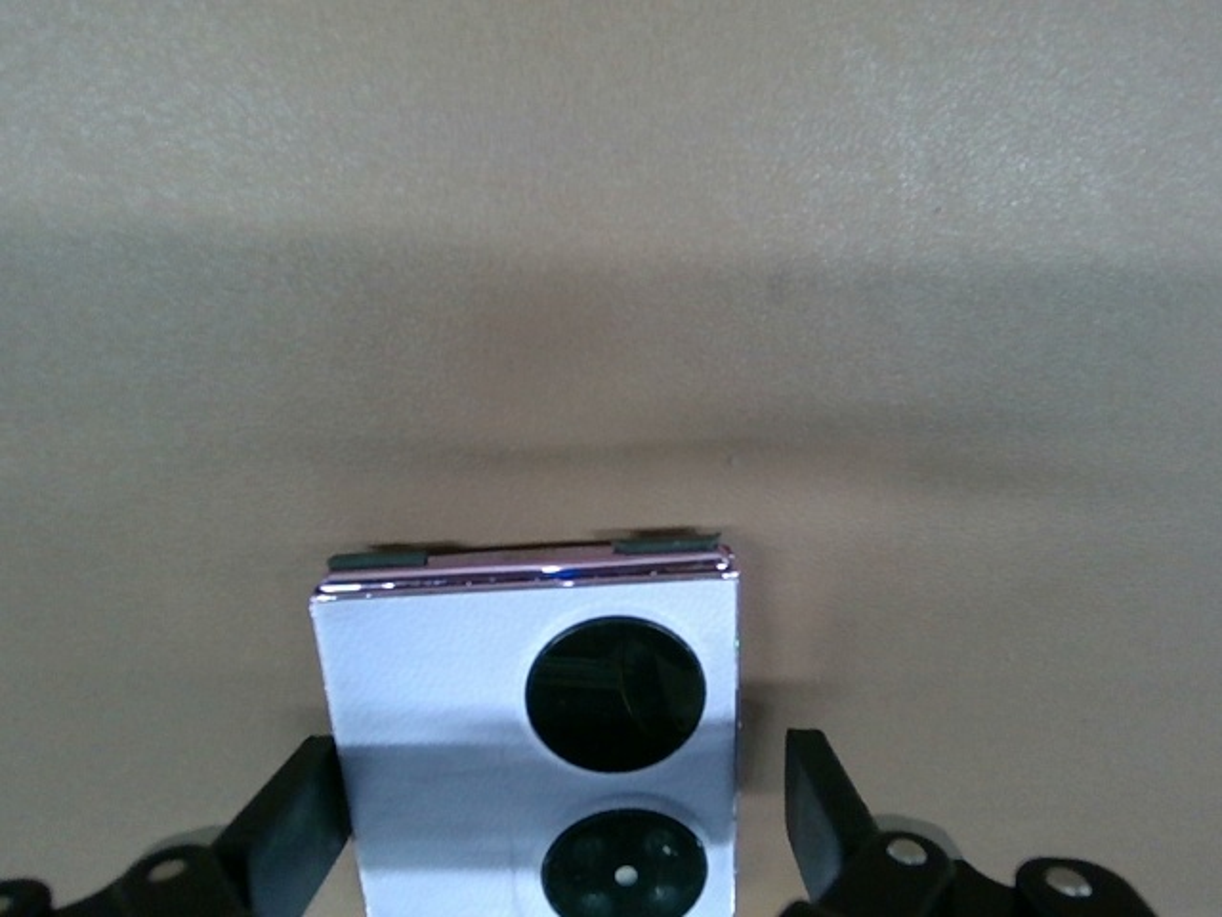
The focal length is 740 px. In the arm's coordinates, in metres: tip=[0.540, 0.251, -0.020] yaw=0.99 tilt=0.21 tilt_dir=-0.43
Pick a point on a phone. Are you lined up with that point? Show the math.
Phone: at (531, 702)
Going straight down, the gripper lands at: (570, 746)
Gap right in the picture ~ -0.005 m
Gap up in the picture ~ 0.029 m
Picture right, in the arm's axes = (cos(yaw), sin(yaw)) = (cos(0.99), sin(0.99)) = (0.549, 0.836)
Picture up, in the arm's axes = (-sin(yaw), cos(yaw)) = (-0.836, 0.549)
Move = gap right * picture right + gap up * picture up = -0.005 * (0.549, 0.836) + 0.029 * (-0.836, 0.549) = (-0.027, 0.012) m
Goal = tip + move = (0.540, 0.251) + (-0.027, 0.012) = (0.513, 0.263) m
Distance to move = sqrt((-0.027)**2 + 0.012**2) = 0.030 m
Lined up (within 0.02 m)? 0.030 >= 0.02, so no
